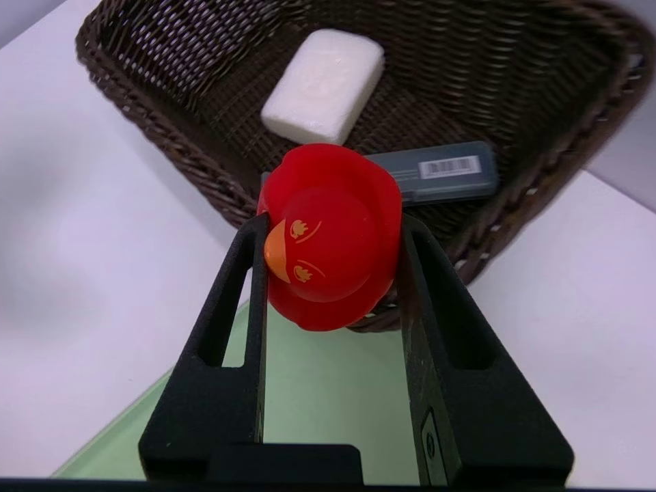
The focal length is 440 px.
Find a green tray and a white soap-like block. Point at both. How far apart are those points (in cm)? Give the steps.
Green tray: pixel (336, 370), depth ≈ 26.9 cm
White soap-like block: pixel (318, 100), depth ≈ 29.9 cm
Gap in the image plane ≈ 17.4 cm
Depth gap = 29.9 - 26.9 = 3.0 cm
Straight-line distance = √(gap in the image plane² + depth gap²) = √(17.4² + 3.0²) = 17.7 cm
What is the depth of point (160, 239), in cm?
33.5
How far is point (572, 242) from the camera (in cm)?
27.5
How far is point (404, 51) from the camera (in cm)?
30.5
